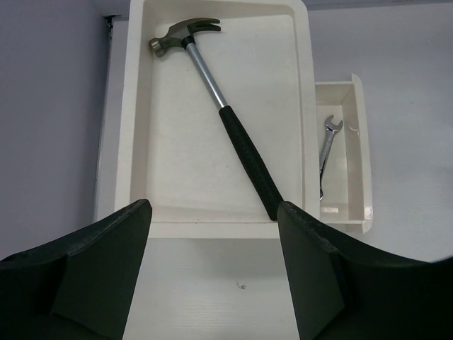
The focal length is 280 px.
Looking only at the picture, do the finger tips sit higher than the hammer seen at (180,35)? No.
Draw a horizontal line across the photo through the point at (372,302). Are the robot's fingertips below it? No.
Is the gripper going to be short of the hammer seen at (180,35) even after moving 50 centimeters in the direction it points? No.
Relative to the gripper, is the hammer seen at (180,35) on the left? Yes.
